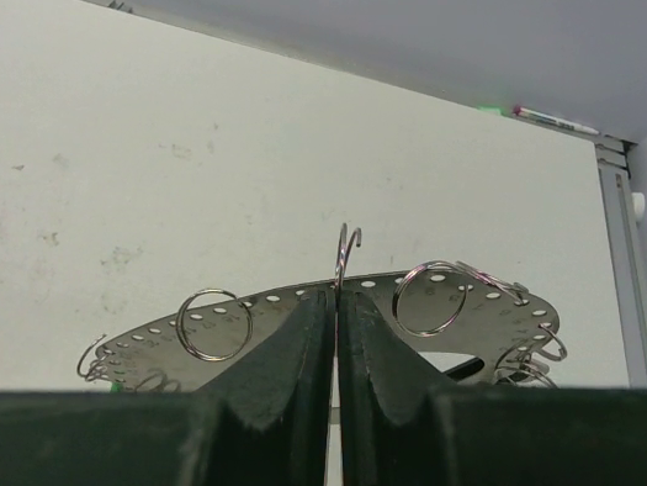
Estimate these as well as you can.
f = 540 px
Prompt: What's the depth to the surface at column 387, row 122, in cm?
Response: 67.7 cm

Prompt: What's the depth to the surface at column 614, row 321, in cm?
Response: 56.7 cm

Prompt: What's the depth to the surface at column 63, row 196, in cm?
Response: 53.9 cm

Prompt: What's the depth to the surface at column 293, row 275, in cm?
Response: 53.3 cm

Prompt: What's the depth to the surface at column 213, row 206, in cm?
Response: 56.2 cm

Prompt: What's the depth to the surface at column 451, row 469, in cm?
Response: 3.4 cm

